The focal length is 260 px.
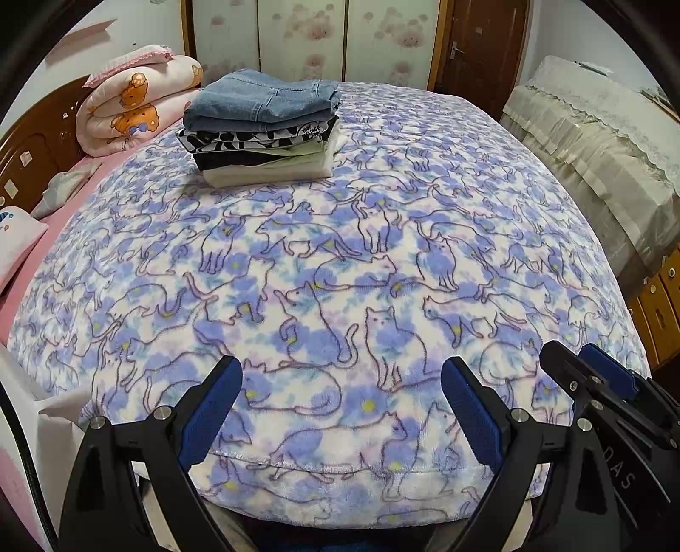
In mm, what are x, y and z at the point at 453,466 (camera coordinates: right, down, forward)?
(120, 186, 208)

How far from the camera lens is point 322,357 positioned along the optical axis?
0.272 meters

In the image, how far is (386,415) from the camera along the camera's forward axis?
23.7 centimetres

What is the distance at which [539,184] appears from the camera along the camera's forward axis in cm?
53.0

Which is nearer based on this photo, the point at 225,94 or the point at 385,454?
the point at 385,454

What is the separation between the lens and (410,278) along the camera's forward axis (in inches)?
13.28

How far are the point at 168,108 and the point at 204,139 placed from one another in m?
0.850

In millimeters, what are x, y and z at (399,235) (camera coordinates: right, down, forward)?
(93, -80, 388)

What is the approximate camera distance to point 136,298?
0.989 ft

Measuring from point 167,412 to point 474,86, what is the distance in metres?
3.089

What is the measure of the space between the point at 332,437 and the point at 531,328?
11.84 inches

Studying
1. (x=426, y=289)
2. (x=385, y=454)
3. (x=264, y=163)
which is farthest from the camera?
(x=264, y=163)

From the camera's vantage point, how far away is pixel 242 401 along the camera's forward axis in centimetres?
24.2

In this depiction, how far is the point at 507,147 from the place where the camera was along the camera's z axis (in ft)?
2.189

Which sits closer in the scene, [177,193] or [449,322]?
[449,322]

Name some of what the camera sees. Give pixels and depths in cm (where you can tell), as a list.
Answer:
- black-and-white patterned garment (254, 138): 39.4 cm
- rolled pink quilt (136, 106)
- wooden headboard (33, 153)
- fleece blanket (382, 263): 35.3 cm

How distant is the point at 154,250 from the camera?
359 mm

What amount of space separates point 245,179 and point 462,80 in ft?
8.896
